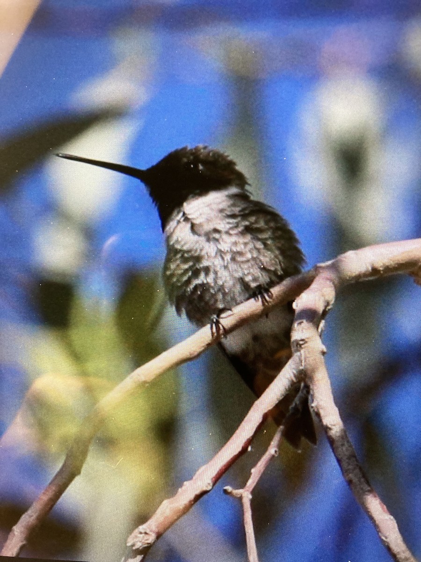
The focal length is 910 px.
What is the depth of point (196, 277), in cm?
19.2
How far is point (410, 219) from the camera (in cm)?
18.9
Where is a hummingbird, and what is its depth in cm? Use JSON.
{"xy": [225, 262], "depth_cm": 19.2}
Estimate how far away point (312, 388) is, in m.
0.181
